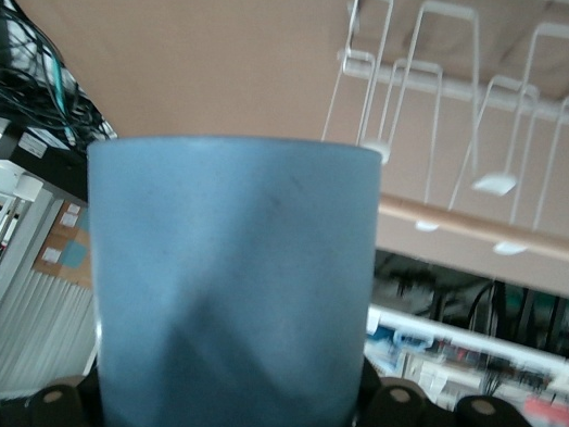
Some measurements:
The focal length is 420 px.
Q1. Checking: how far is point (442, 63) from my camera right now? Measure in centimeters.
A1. About 40.1 cm

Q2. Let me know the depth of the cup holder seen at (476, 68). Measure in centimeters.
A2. About 38.3 cm

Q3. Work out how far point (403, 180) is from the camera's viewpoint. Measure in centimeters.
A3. About 65.1 cm

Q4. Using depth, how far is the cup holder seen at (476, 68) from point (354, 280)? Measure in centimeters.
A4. About 34.8 cm

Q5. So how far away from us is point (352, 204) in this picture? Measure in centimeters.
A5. About 10.5 cm

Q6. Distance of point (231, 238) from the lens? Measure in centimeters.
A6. About 9.3 cm

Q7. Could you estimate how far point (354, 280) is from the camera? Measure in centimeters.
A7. About 11.0 cm

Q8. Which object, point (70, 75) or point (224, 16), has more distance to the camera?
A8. Point (70, 75)

